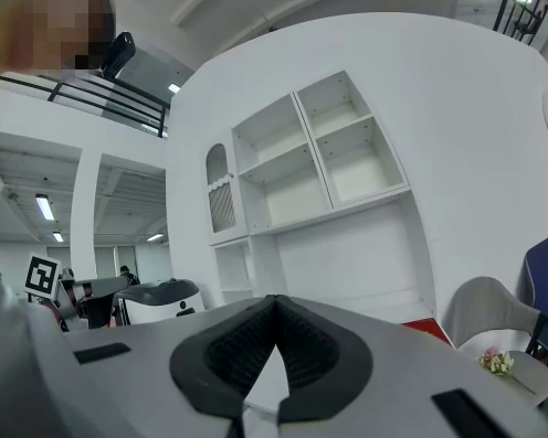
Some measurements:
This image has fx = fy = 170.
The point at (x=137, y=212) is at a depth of 313 centimeters.
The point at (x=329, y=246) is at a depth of 84 centimeters.
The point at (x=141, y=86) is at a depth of 335 centimeters.
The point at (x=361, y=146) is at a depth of 75 centimeters.
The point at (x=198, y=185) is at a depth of 142 centimeters.
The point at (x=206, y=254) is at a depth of 131 centimeters.
